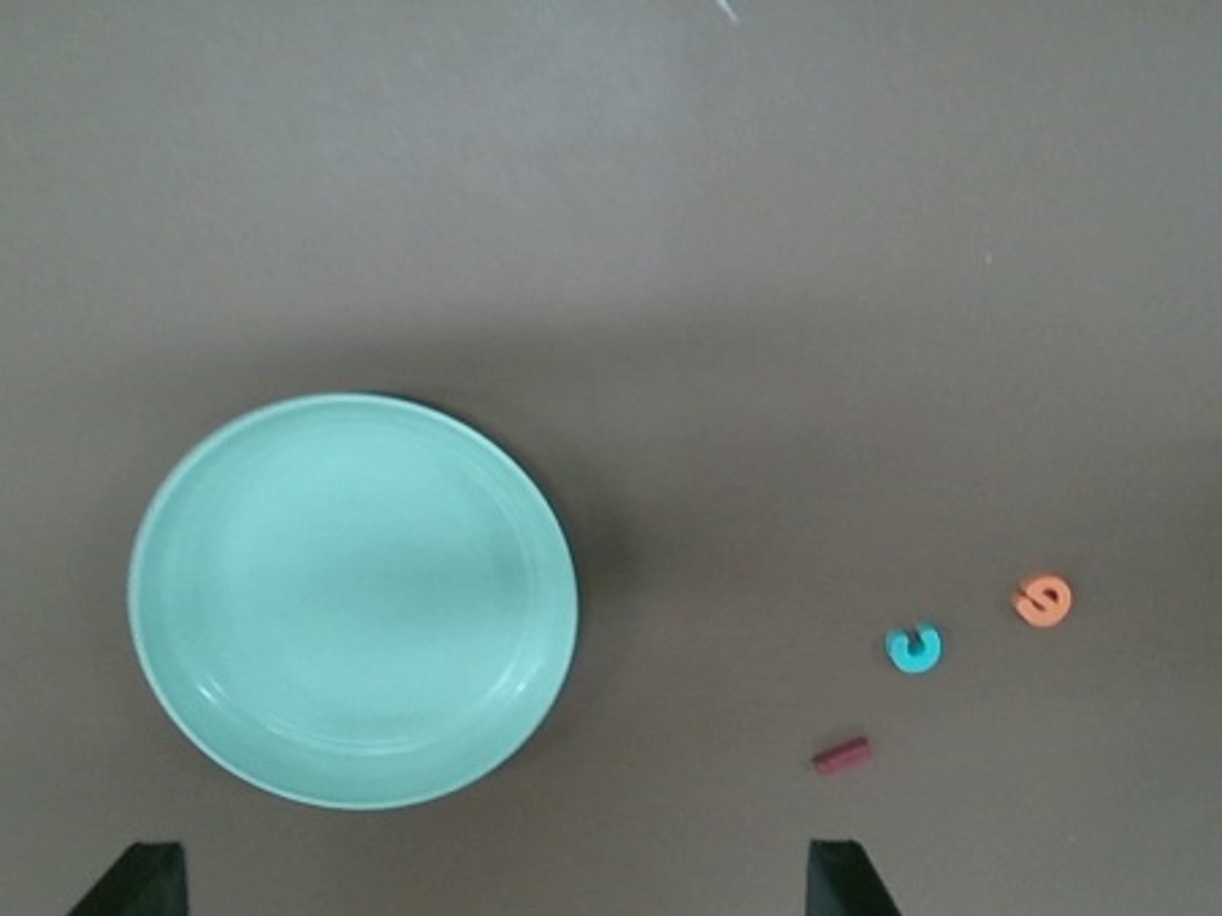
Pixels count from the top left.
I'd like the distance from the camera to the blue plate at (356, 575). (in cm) 49 centimetres
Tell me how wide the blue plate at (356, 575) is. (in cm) 20 centimetres
